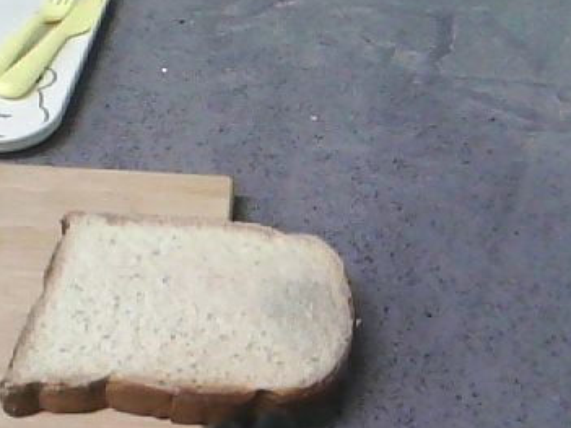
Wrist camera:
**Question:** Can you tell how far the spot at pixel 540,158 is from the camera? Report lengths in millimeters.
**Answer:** 503 mm

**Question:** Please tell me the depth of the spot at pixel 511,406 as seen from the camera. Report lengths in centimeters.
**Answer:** 34.9 cm

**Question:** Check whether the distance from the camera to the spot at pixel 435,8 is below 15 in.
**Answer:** No

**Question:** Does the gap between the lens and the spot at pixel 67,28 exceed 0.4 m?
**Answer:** Yes

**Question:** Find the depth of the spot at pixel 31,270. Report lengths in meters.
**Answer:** 0.376 m

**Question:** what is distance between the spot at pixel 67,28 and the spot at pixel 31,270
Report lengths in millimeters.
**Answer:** 273 mm

